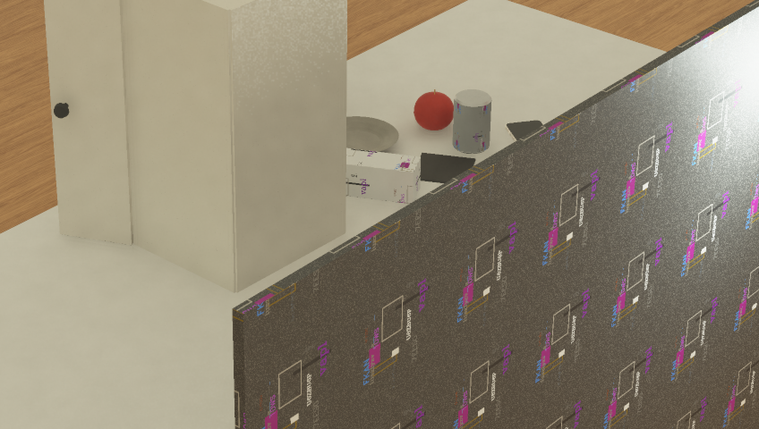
Query: Check: the box at (382, 175) nearer than 6 m to camera? Format: JSON
Result: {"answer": true}
Query: Give me the depth of pixel (229, 123). In m, please. Round it. Format: JSON
Result: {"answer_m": 3.5}
Query: Tell me if the tile at (443, 167) is nearer to the camera than 8 m. Format: JSON
Result: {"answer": true}
Query: Which is farther out, pixel (53, 195) or the can at (472, 121)? Format: JSON
Result: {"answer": "pixel (53, 195)"}
